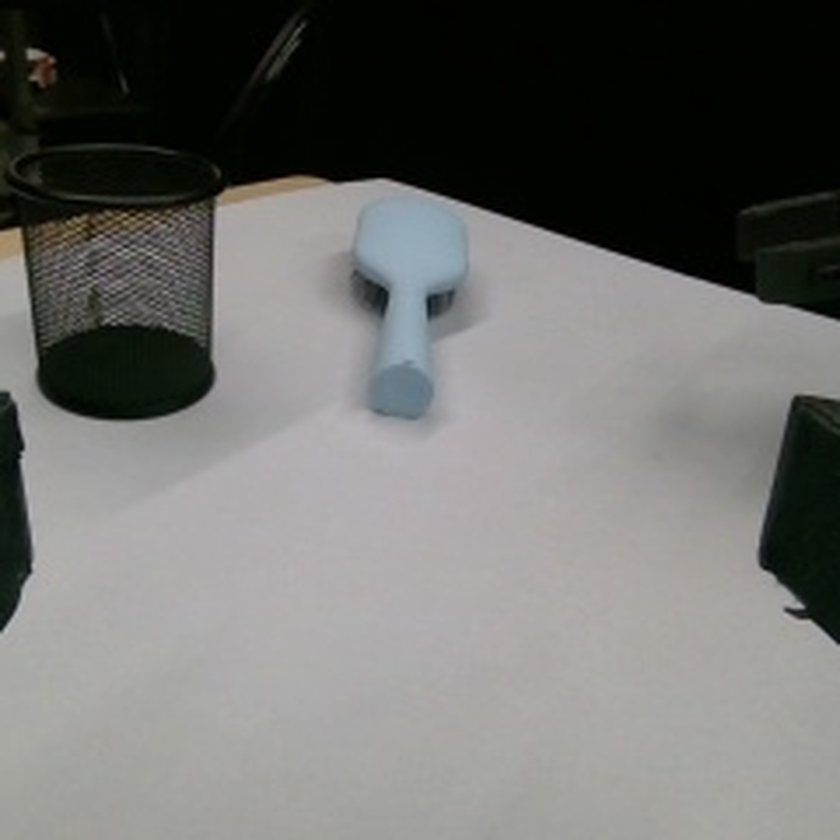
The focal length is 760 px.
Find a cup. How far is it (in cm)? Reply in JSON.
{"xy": [117, 201], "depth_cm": 28.4}
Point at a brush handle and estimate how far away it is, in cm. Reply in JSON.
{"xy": [400, 397], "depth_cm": 36.0}
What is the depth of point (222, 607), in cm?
25.1
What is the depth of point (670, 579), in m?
0.288
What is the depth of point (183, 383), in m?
0.346
